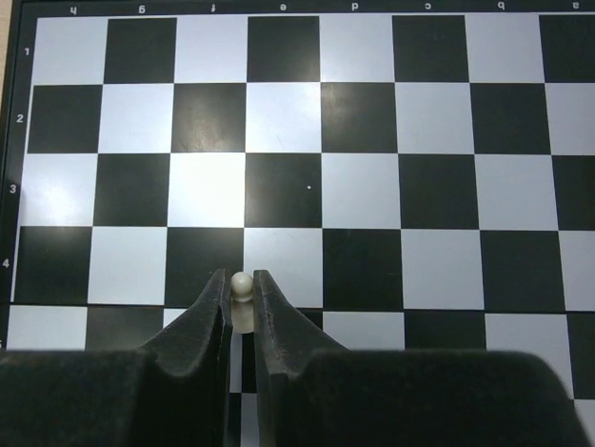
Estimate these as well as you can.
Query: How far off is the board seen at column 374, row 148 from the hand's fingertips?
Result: Something like 3 inches.
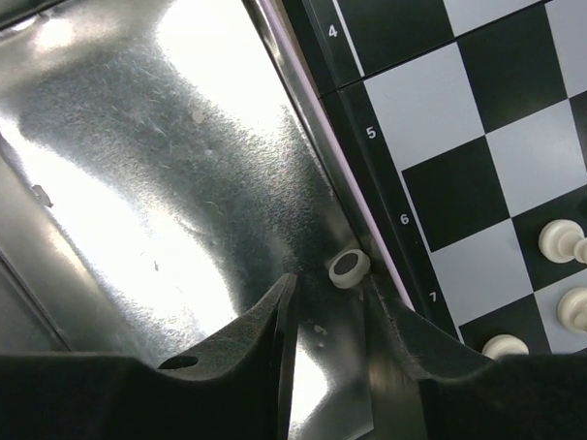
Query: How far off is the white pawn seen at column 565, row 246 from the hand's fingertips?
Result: Something like 3 inches.
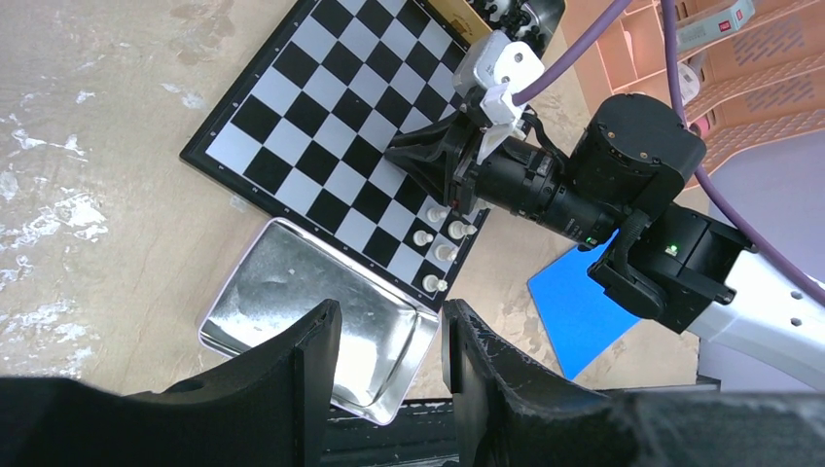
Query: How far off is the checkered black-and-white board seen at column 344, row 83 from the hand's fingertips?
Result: Something like 12 inches.
